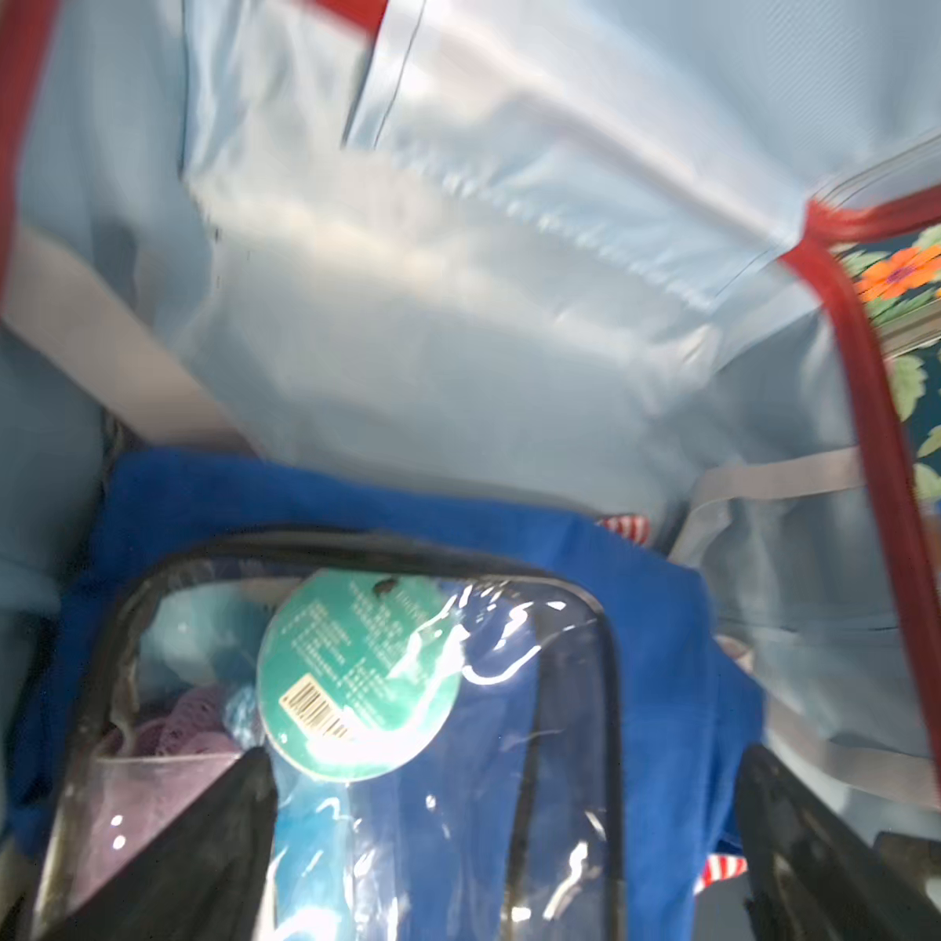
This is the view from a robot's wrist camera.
How far must the arm move sideways so the gripper is aligned with the blue garment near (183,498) (centimeters)?
Answer: Roughly 10.0 centimetres to the left for the blue garment.
Project the fingertip-to-blue garment vector onto the approach axis: how long is it (centimeters)?
Answer: About 8.2 centimetres, forward only.
